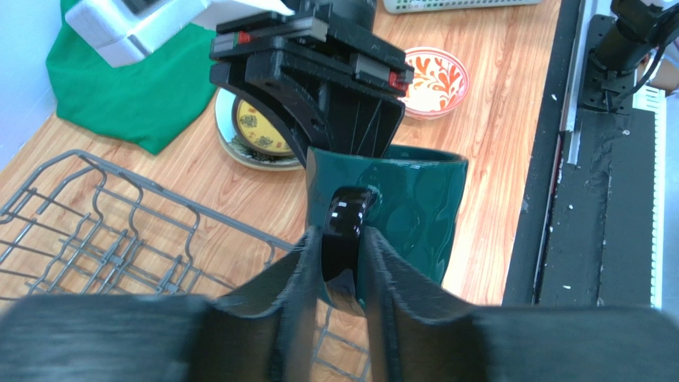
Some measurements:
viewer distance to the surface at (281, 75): 5.8 inches
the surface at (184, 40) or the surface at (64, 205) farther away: the surface at (184, 40)
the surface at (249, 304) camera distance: 2.8 inches
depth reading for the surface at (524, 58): 21.7 inches
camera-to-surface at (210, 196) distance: 18.5 inches
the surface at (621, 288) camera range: 15.6 inches
